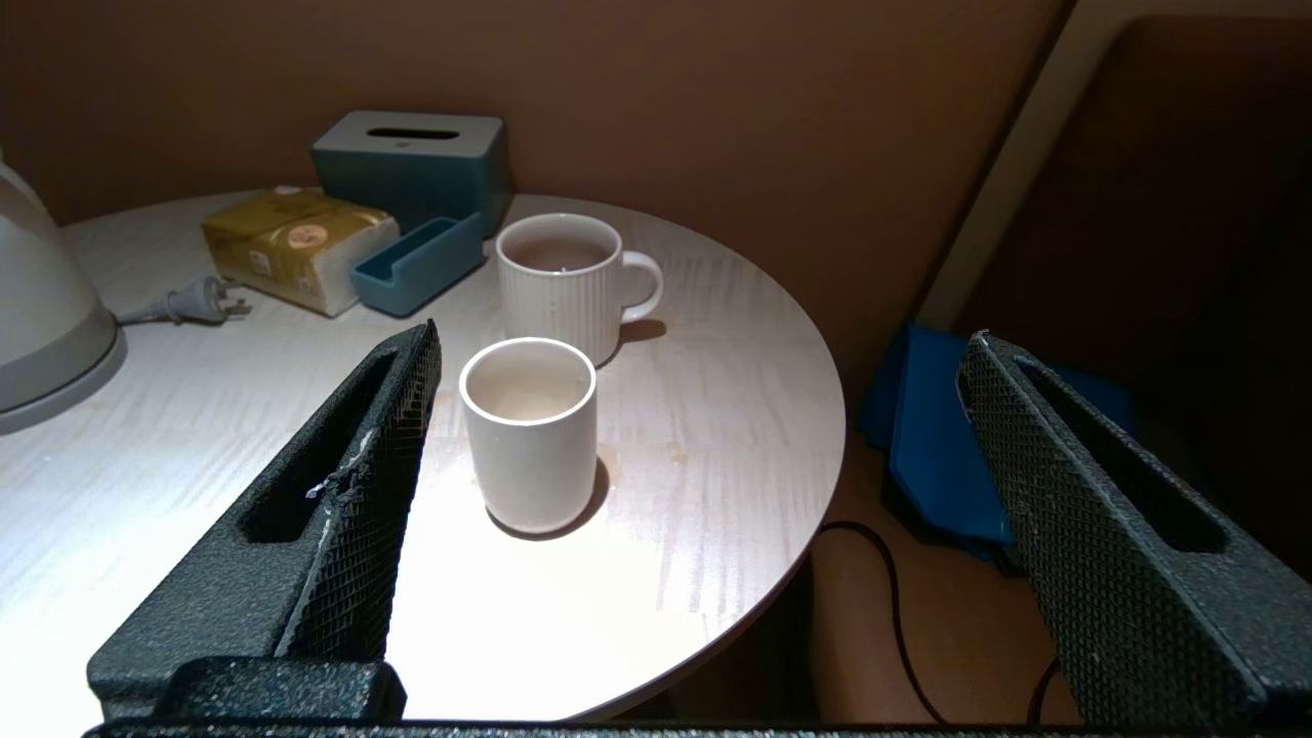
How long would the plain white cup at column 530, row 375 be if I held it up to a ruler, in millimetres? 115 mm, roughly.
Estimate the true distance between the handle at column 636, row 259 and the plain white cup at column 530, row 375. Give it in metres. I'd say 0.159 m.
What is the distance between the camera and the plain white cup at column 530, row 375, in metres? Estimated at 0.390 m.
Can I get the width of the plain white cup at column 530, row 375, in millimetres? About 66 mm, judging by the image.
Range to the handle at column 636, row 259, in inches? Around 20.0 in.
